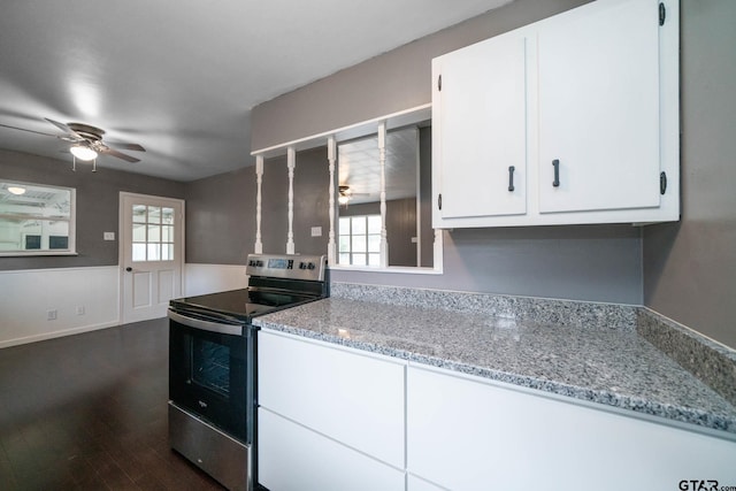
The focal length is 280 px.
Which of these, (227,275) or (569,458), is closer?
(569,458)

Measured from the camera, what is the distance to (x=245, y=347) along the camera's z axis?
128cm

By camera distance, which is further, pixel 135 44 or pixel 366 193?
pixel 366 193

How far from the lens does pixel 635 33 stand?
0.88 metres

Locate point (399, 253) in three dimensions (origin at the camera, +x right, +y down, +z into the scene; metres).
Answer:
(0.63, 0.16, 5.62)

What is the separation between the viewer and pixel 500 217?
3.64 feet

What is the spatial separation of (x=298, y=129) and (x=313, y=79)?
345 millimetres

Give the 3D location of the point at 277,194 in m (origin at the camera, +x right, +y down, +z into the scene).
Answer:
(-1.24, -0.69, 3.85)

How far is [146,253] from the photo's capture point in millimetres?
4637

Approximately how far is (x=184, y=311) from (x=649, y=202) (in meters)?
2.03

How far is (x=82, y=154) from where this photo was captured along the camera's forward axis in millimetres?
2666

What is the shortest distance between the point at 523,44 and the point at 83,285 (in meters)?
5.58

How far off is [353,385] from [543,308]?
890 millimetres

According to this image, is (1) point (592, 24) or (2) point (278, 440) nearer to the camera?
(1) point (592, 24)

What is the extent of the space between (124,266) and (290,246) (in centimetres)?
387

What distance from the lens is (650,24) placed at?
0.87m

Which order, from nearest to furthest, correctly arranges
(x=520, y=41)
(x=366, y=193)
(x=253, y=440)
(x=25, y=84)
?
(x=520, y=41) < (x=253, y=440) < (x=25, y=84) < (x=366, y=193)

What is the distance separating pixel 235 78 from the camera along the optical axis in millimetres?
1956

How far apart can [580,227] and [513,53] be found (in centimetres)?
76

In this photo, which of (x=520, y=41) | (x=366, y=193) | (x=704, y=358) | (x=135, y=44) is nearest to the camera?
(x=704, y=358)

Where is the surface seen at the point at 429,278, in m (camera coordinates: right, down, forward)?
(0.34, 0.18, 1.54)

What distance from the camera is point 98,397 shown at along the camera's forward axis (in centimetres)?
224

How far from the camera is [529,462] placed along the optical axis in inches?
29.0
